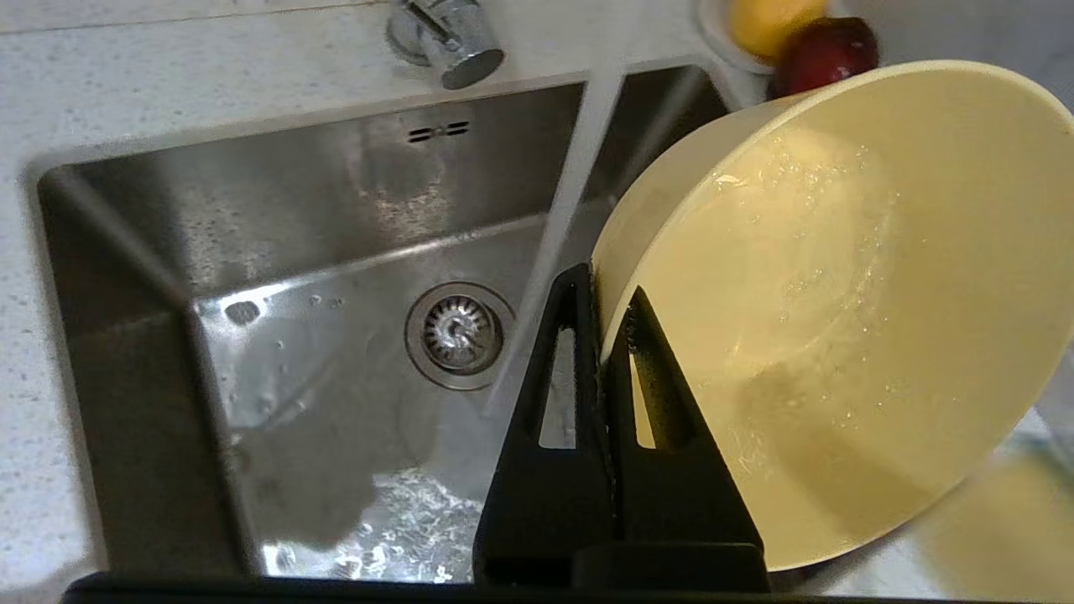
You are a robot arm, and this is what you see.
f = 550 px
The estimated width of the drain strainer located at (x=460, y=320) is 0.100 m.
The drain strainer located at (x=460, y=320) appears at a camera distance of 0.572 m.
